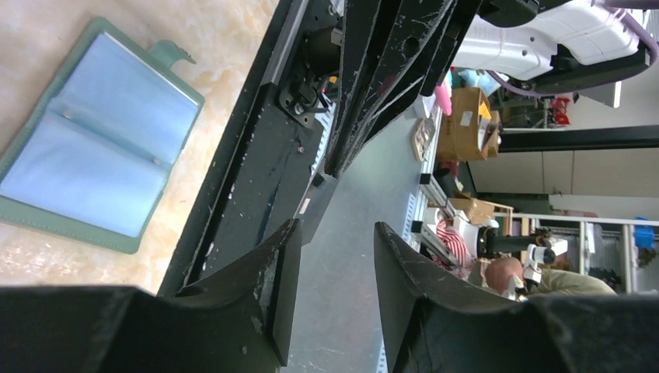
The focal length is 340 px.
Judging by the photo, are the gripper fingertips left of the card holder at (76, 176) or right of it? Right.
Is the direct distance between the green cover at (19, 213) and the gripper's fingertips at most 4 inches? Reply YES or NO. NO.
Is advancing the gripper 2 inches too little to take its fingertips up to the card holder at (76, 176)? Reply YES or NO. YES.
